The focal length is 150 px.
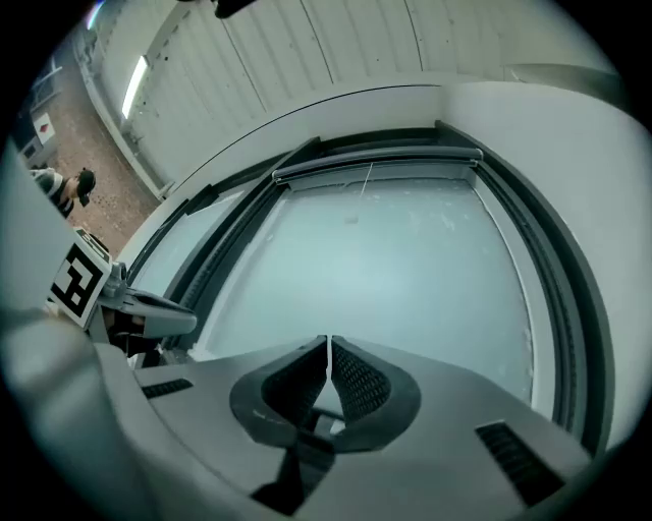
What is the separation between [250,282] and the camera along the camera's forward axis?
1.330 ft

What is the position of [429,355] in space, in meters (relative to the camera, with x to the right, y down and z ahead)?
(0.161, 0.153, 0.196)

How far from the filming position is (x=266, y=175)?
641 millimetres

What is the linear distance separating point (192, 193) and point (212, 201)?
2.835 ft

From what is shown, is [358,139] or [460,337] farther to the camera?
[358,139]

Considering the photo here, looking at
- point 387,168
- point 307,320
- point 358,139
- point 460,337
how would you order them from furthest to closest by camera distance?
point 358,139
point 387,168
point 307,320
point 460,337

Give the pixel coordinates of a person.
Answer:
(60, 184)

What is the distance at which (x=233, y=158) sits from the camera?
56.07 inches

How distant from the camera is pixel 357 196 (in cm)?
51.3

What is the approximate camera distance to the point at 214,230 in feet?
1.448

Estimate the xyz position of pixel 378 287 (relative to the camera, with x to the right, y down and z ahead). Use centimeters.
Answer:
(10.0, 5.5, 29.5)

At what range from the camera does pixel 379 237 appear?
37.1 cm

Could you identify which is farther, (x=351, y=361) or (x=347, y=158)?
(x=347, y=158)

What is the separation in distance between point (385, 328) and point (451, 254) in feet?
0.715

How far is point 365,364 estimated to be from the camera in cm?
7.0

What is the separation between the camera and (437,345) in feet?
0.657

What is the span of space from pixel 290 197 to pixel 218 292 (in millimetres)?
487

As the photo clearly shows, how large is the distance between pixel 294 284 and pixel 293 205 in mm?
381
